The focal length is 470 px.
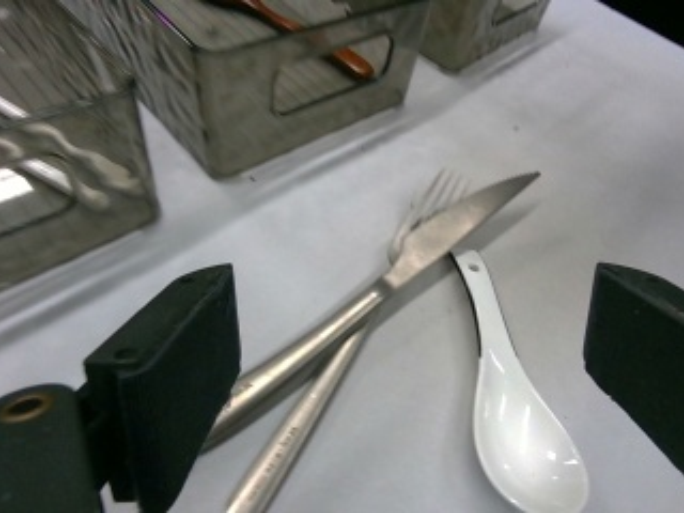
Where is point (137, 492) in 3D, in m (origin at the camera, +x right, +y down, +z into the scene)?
(-0.030, 0.035, 0.070)

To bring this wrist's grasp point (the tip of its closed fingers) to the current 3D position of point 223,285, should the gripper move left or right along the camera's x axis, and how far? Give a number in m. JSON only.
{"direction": "left", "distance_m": 0.041}

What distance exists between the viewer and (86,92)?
23.6 centimetres

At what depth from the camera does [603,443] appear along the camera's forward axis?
0.647ft

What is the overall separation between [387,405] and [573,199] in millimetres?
189

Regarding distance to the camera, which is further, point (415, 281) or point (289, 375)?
point (415, 281)

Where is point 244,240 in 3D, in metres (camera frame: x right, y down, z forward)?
(-0.048, -0.008, 0.237)

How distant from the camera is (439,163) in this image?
29.2 centimetres

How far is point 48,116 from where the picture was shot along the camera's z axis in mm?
162

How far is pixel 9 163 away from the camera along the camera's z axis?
0.542 feet

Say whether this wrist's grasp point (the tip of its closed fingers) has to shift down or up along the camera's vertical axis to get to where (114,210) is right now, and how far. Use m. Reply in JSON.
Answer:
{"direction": "up", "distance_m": 0.028}

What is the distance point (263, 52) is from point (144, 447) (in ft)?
0.61

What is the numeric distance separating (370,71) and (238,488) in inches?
10.58

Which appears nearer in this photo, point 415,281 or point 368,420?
point 368,420

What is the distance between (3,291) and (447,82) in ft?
0.99

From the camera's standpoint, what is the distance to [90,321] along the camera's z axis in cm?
20.2

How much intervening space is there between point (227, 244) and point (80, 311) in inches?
2.70

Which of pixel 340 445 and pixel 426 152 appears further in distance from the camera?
pixel 426 152

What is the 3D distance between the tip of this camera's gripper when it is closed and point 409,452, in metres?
0.10

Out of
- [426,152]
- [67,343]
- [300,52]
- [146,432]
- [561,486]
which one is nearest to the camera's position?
[146,432]

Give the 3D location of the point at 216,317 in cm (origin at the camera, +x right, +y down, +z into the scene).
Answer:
(-2.3, 1.1, 8.8)

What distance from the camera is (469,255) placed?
0.24 metres

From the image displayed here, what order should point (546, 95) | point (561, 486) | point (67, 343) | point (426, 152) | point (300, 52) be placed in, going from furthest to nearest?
1. point (546, 95)
2. point (426, 152)
3. point (300, 52)
4. point (67, 343)
5. point (561, 486)

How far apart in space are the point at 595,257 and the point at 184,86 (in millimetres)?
240

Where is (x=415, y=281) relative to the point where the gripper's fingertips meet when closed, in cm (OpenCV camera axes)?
(2.0, 0.5, 12.4)

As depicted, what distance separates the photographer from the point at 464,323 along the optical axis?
225mm

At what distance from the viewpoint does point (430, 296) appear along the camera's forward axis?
0.23m
